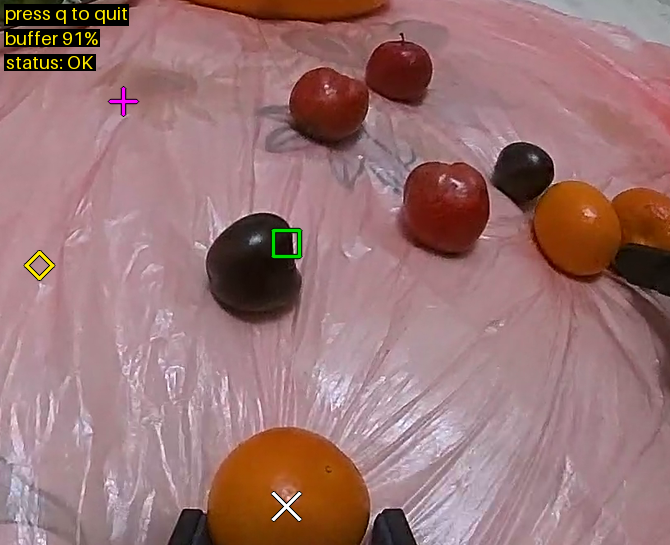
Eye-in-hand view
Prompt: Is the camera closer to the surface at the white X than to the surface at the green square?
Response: yes

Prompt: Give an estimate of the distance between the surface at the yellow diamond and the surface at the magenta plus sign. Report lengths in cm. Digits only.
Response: 9.5

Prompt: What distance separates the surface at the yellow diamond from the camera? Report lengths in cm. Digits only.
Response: 13.9

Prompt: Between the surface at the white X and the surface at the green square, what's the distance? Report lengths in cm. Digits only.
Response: 7.4

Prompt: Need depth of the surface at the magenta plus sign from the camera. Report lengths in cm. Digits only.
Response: 20.0

